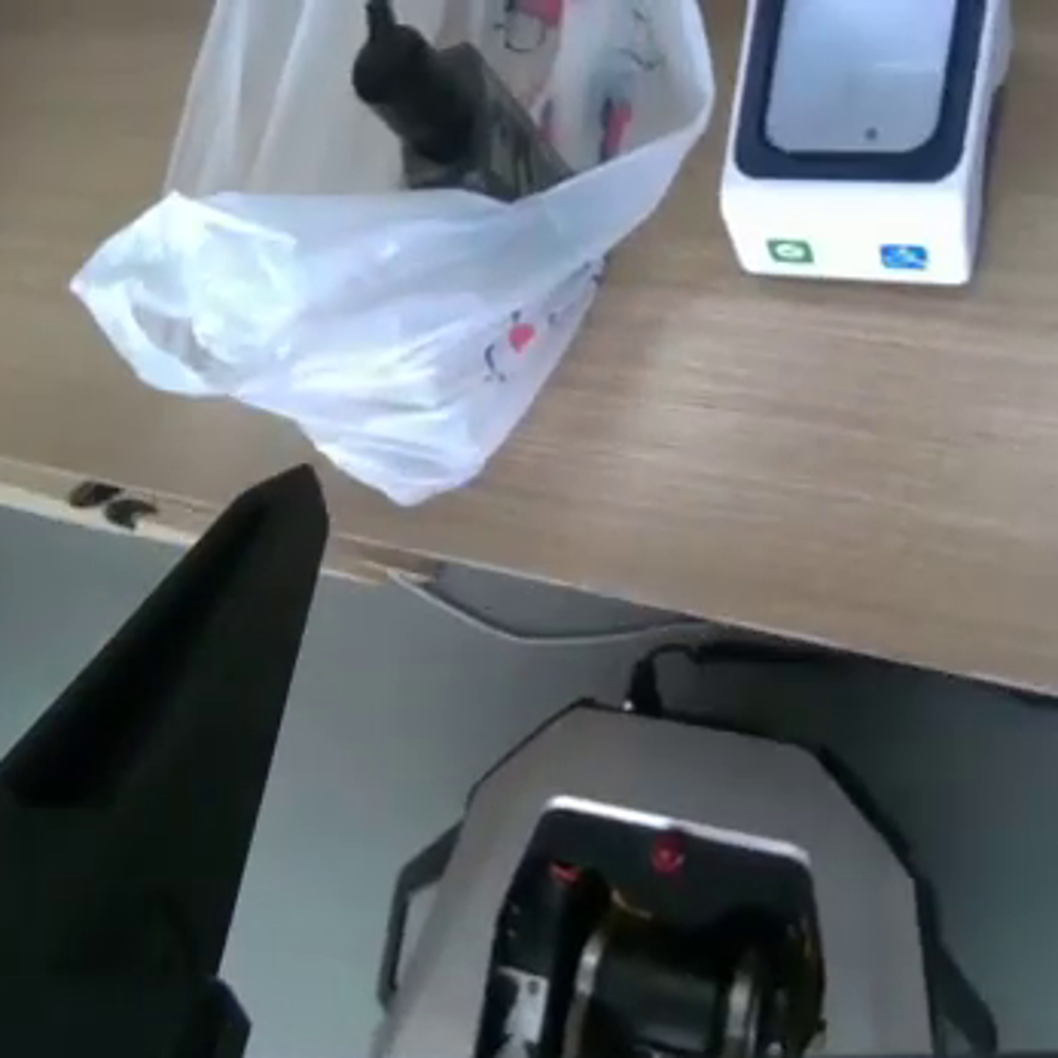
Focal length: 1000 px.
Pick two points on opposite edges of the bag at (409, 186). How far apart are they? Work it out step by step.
Real span ≈ 19.9 cm
Endpoints: (197, 76), (594, 283)
Span in the image = √((594 − 197)² + (283 − 76)²) = 448 px
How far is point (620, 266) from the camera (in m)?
0.47
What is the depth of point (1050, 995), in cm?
101.2
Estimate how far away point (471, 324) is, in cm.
40.5
